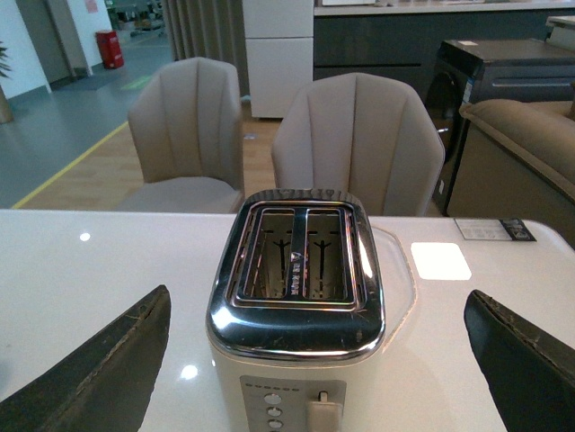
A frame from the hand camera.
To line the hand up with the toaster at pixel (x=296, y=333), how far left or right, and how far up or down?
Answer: 0.0 in left and 5.8 in down
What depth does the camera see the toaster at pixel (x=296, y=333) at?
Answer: ~11.1 in
